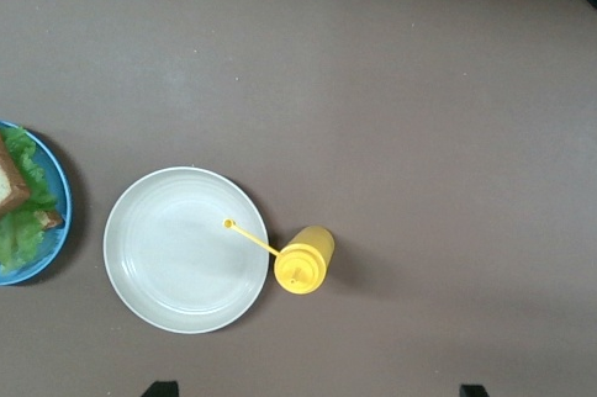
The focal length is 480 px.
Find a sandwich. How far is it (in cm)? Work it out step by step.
Position in the image: (4, 197)
Edges: (9, 128), (9, 270)
Span in the image = 270 − 128 = 142 px
Actual span ≈ 16.8 cm
Distance = focal length × actual span / span in the image = 480 × 16.8 / 142 = 56.8 cm
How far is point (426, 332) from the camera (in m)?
0.59
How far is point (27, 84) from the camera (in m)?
0.57
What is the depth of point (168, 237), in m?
0.58
